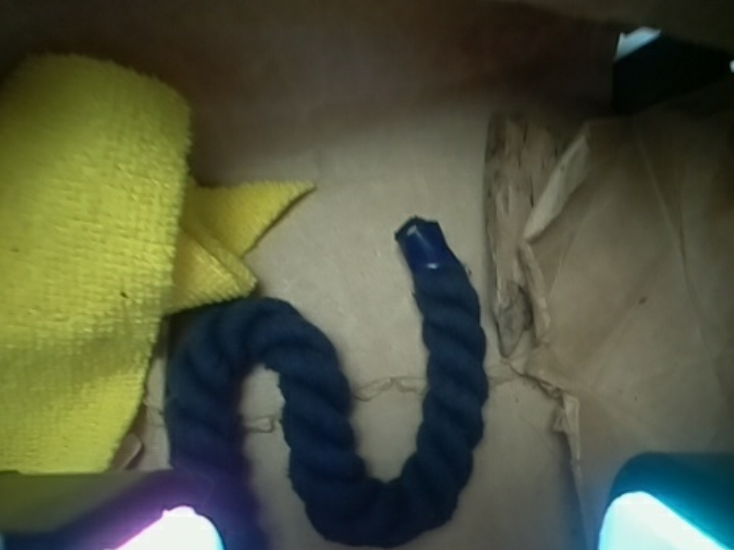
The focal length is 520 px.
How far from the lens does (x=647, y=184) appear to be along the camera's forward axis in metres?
0.149

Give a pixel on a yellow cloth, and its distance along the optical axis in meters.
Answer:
(45, 291), 0.116 meters

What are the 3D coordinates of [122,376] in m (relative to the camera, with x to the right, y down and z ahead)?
(-0.064, 0.026, 0.135)

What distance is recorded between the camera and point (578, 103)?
15.4cm

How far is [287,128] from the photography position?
0.152 m

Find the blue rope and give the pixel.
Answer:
[382,514]

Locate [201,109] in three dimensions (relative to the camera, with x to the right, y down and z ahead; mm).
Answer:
(-44, -44, 144)

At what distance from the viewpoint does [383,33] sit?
141mm

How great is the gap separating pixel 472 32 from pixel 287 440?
4.71 inches

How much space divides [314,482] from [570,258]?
3.65 inches

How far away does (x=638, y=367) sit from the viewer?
0.145m

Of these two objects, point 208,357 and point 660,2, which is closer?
point 660,2

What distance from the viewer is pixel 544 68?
0.505ft

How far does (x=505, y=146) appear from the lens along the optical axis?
0.481 feet

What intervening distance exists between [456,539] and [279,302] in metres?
0.082

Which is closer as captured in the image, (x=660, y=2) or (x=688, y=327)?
(x=660, y=2)

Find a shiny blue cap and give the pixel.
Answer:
[419, 241]

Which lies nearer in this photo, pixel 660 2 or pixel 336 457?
pixel 660 2

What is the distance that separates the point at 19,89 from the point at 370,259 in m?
0.093

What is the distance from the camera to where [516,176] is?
143 millimetres
